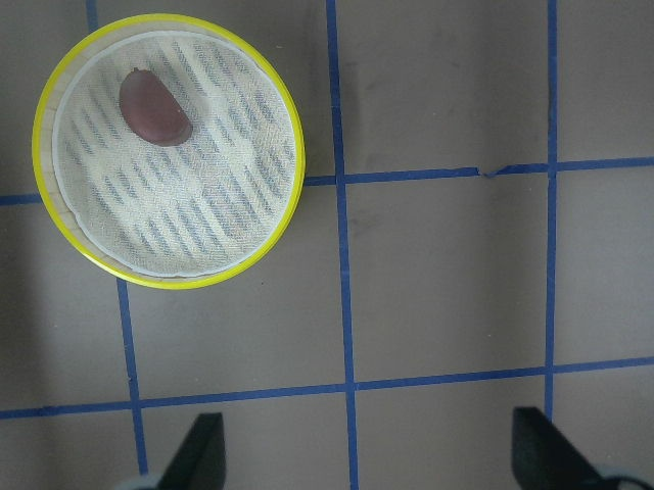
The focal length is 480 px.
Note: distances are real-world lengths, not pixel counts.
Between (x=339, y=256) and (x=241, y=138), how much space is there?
0.17 metres

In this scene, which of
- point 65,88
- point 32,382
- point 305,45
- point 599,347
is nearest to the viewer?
point 65,88

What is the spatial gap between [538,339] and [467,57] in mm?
328

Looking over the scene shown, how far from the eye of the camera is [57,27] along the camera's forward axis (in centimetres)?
47.4

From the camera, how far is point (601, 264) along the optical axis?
1.791ft

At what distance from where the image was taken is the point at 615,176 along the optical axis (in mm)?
531

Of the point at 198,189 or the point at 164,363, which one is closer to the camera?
the point at 198,189

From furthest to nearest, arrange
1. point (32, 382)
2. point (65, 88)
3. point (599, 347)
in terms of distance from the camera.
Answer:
point (599, 347) → point (32, 382) → point (65, 88)

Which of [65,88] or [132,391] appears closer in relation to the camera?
[65,88]

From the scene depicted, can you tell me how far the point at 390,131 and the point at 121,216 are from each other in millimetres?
282

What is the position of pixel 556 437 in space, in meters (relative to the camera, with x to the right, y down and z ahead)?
(0.059, 0.050, 0.124)

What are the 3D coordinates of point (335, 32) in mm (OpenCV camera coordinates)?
(7, -220, 489)

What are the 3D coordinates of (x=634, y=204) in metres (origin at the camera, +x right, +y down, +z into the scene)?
(0.346, -0.046, 0.538)

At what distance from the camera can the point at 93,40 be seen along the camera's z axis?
1.257 feet

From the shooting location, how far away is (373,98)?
1.646ft

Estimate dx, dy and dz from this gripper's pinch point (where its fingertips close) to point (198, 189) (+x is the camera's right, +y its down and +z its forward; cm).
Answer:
(-12.8, -10.8, 26.5)

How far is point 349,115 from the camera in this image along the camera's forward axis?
50.3cm

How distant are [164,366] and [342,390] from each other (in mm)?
204

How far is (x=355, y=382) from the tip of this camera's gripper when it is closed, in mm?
402

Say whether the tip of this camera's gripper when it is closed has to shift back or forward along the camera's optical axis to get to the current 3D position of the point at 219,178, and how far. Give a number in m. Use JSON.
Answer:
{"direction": "forward", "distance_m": 0.264}

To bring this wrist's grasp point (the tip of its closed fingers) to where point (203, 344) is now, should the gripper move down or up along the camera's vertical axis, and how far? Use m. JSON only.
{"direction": "down", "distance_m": 0.054}

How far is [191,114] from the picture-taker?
16.41 inches

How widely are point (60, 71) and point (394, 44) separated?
31.5 cm

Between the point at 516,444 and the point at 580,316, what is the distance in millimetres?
477

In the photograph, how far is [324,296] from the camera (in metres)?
0.53

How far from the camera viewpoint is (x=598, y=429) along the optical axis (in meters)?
0.58

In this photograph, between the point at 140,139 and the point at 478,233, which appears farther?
the point at 478,233
